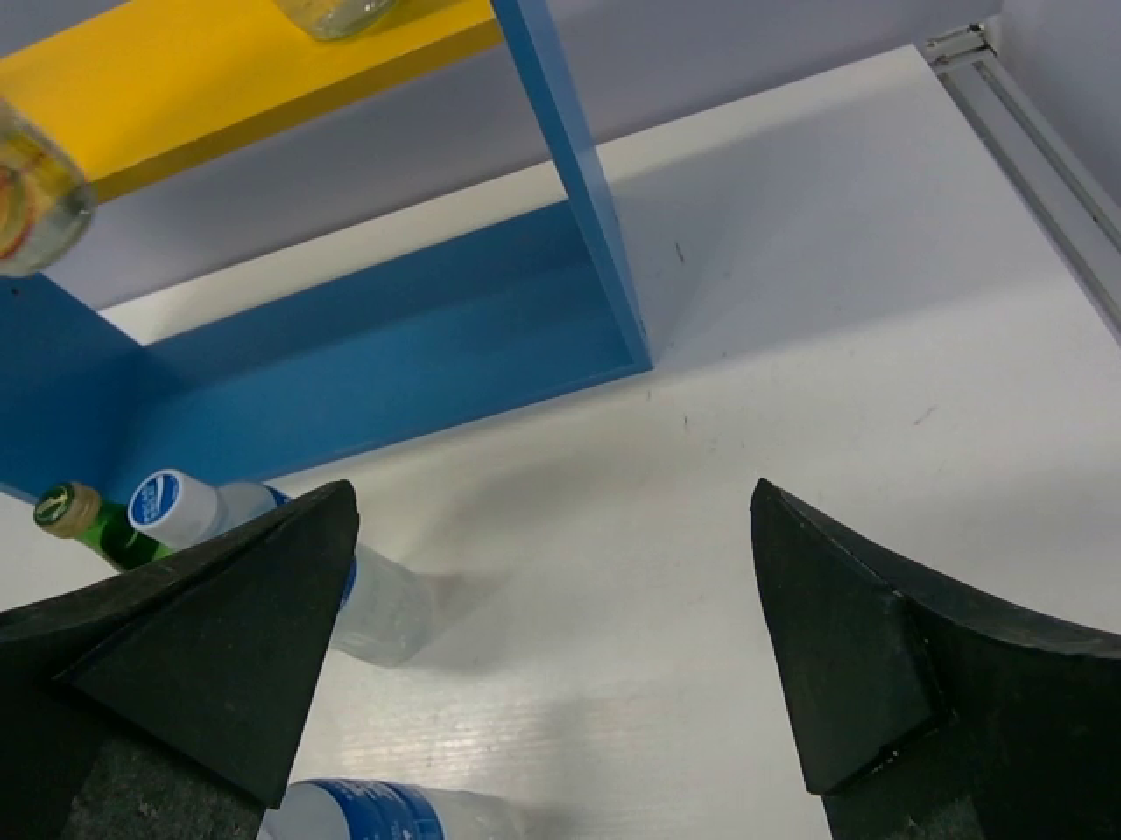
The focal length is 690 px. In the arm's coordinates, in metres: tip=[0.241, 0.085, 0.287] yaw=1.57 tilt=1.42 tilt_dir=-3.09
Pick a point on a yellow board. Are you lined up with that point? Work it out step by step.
Yellow board: at (153, 88)
Spot straight below the gripper: (726, 700)
Gap right in the picture ≈ -0.233 m
Gap up in the picture ≈ 0.271 m
Picture right, in the arm's axes = (cos(yaw), sin(yaw)) = (cos(1.57), sin(1.57)) = (0.001, 1.000)
Picture up, in the arm's axes = (-sin(yaw), cos(yaw)) = (-1.000, 0.001)
Move = gap right * picture right + gap up * picture up = -0.233 * (0.001, 1.000) + 0.271 * (-1.000, 0.001) = (-0.271, -0.233) m
New position = tip + move = (0.241, 0.085) + (-0.271, -0.233) = (-0.030, -0.148) m
Length of the move = sqrt((-0.271)^2 + (-0.233)^2) = 0.357 m
Lined up (within 0.02 m)? 0.357 >= 0.02, so no
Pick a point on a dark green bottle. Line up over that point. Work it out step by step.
Dark green bottle: at (72, 511)
Spot straight below the gripper: (726, 700)
Gap right in the picture ≈ -0.297 m
Gap up in the picture ≈ 0.074 m
Picture right, in the arm's axes = (cos(yaw), sin(yaw)) = (cos(1.57), sin(1.57)) = (0.001, 1.000)
Picture up, in the arm's axes = (-sin(yaw), cos(yaw)) = (-1.000, 0.001)
Move = gap right * picture right + gap up * picture up = -0.297 * (0.001, 1.000) + 0.074 * (-1.000, 0.001) = (-0.074, -0.297) m
New position = tip + move = (0.241, 0.085) + (-0.074, -0.297) = (0.167, -0.212) m
Length of the move = sqrt((-0.074)^2 + (-0.297)^2) = 0.306 m
Lined up already (within 0.02 m)? 0.306 >= 0.02, so no
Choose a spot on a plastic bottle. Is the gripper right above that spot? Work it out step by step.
Plastic bottle: at (382, 625)
Spot straight below the gripper: (726, 700)
Gap right in the picture ≈ -0.192 m
Gap up in the picture ≈ 0.042 m
Picture right, in the arm's axes = (cos(yaw), sin(yaw)) = (cos(1.57), sin(1.57)) = (0.001, 1.000)
Picture up, in the arm's axes = (-sin(yaw), cos(yaw)) = (-1.000, 0.001)
Move = gap right * picture right + gap up * picture up = -0.192 * (0.001, 1.000) + 0.042 * (-1.000, 0.001) = (-0.042, -0.192) m
New position = tip + move = (0.241, 0.085) + (-0.042, -0.192) = (0.199, -0.107) m
Length of the move = sqrt((-0.042)^2 + (-0.192)^2) = 0.197 m
Lined up (within 0.02 m)? 0.197 >= 0.02, so no
